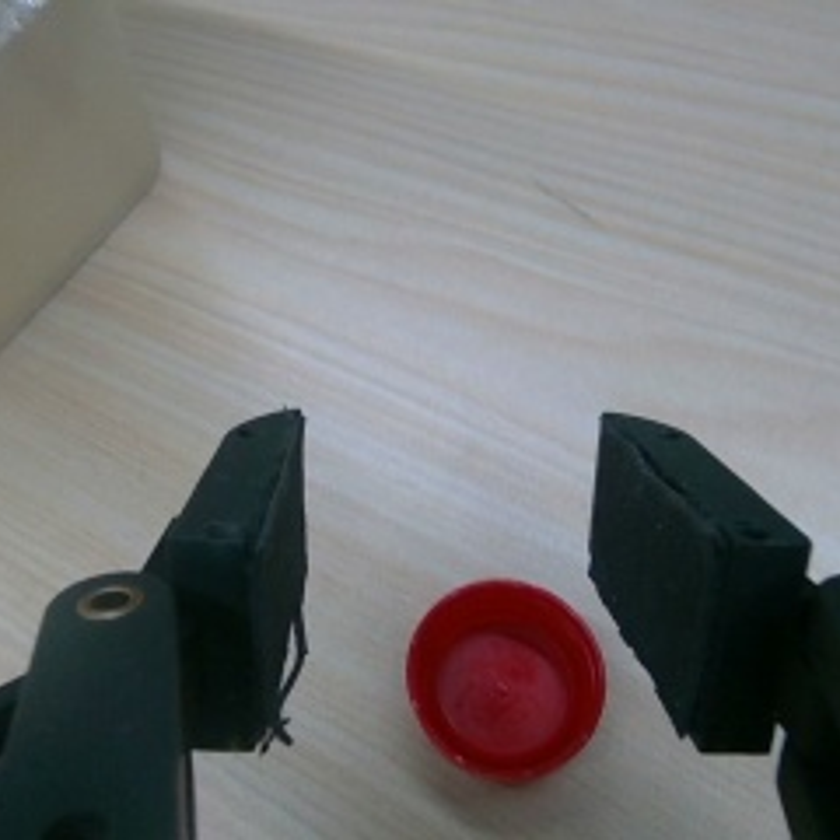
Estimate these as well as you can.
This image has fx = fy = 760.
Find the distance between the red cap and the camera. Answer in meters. approx. 0.136m
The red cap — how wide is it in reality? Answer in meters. approx. 0.033m
